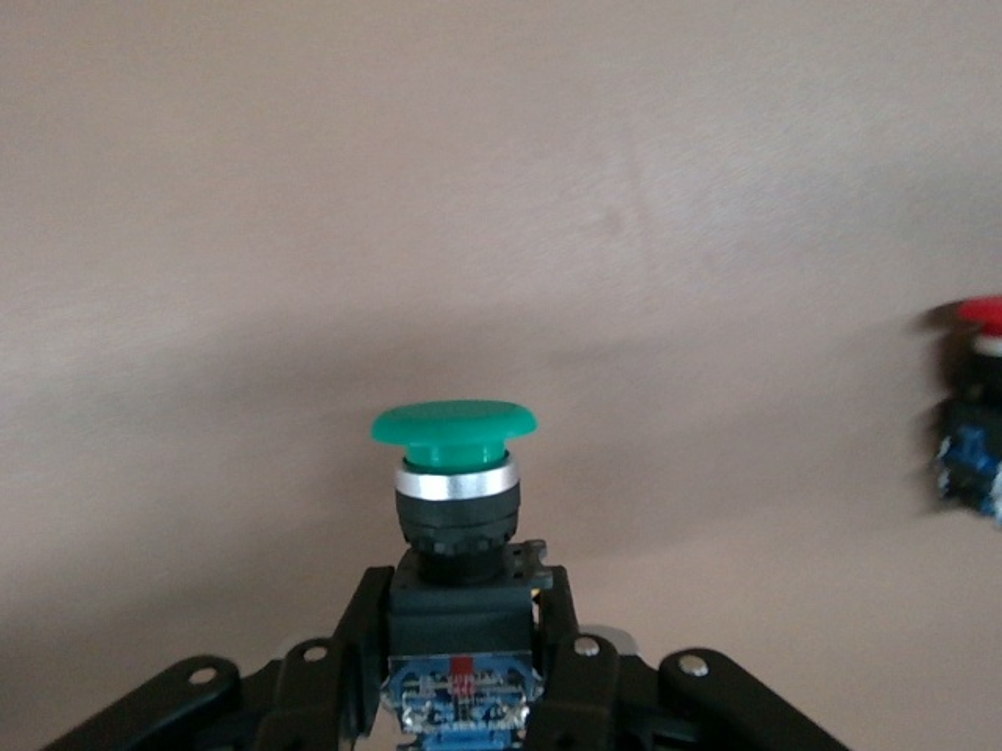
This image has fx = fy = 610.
The green-capped button lies at roughly 5 inches from the camera.
